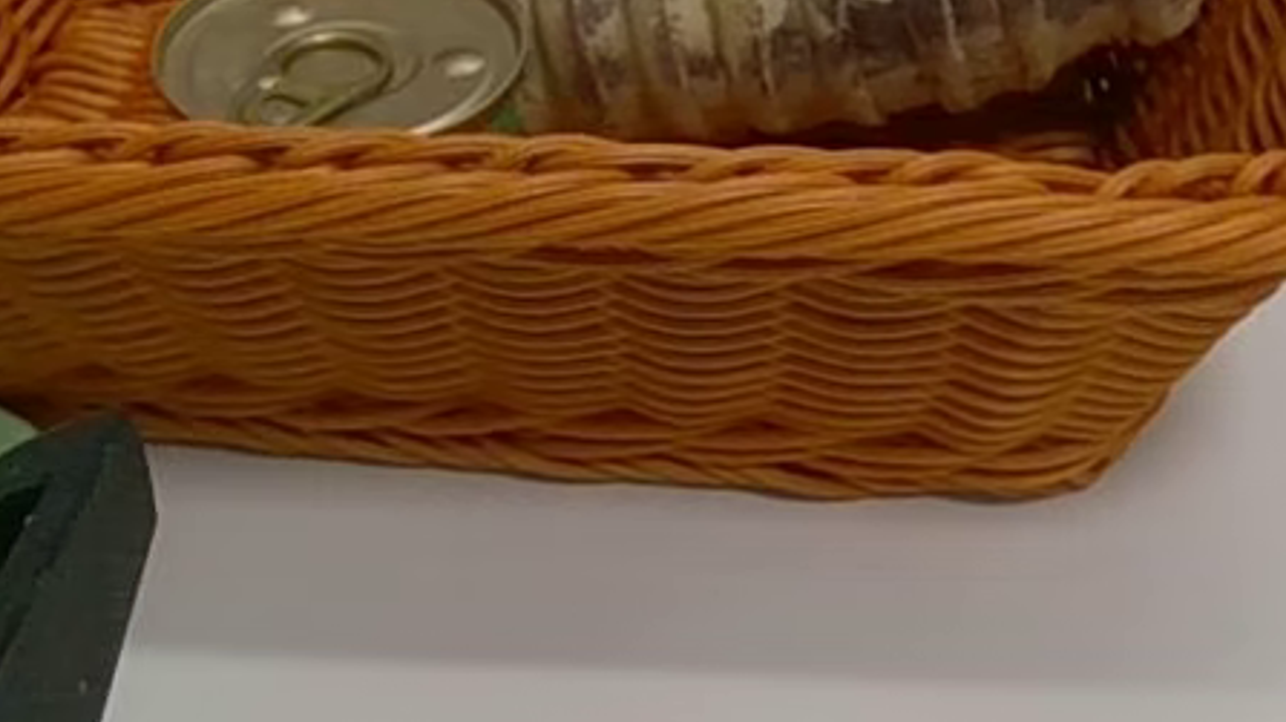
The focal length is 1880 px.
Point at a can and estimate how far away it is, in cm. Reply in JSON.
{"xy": [349, 35], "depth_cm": 34.6}
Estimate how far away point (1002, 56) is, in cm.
34.4
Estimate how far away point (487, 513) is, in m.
0.34
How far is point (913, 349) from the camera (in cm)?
28.7
